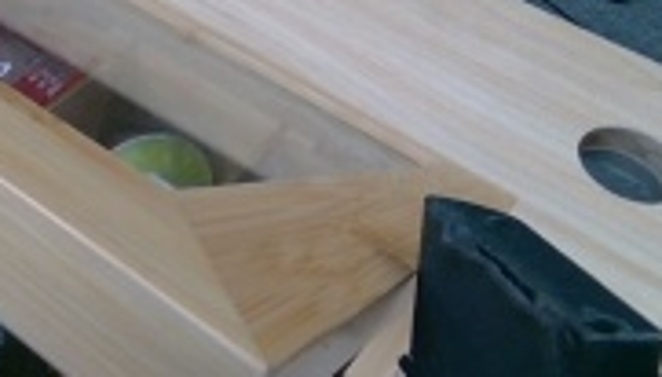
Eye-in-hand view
Seen from the camera, the surface at <433, 89> lies at a depth of 0.431m.
The z-distance from the camera to the surface at <480, 126> is 0.421m.
In the real scene, the surface at <587, 294> and the surface at <433, 89> are separated by 0.357m, point to point.
The surface at <484, 170> has a depth from the camera of 0.402m.
The surface at <385, 31> has a depth from the camera of 0.457m.
As for the surface at <521, 67> and the surface at <587, 294>, the farther away is the surface at <521, 67>.
